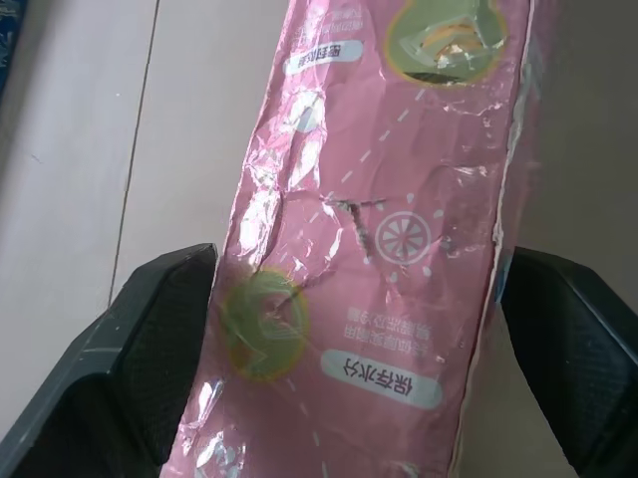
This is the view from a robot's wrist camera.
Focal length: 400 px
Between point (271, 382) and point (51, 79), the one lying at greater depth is point (51, 79).
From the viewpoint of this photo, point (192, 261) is 8.9 cm away.
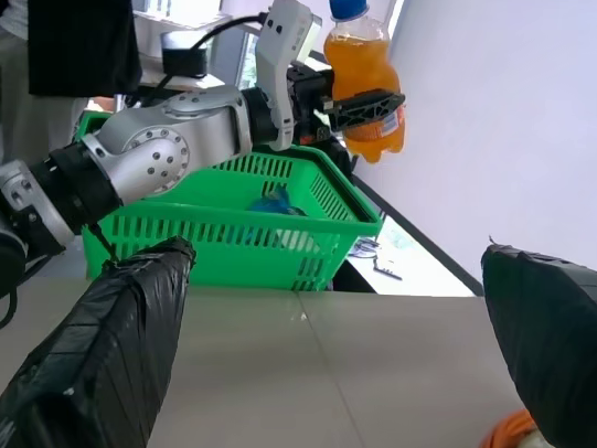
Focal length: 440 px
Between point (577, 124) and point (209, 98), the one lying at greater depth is point (577, 124).
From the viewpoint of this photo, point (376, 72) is 34.4 cm away.
